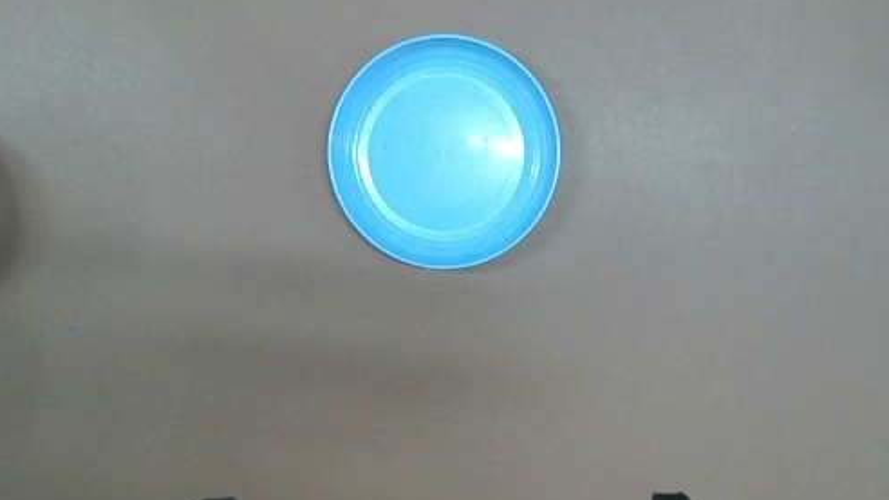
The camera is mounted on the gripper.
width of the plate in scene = 199 mm.
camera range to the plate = 608 mm.
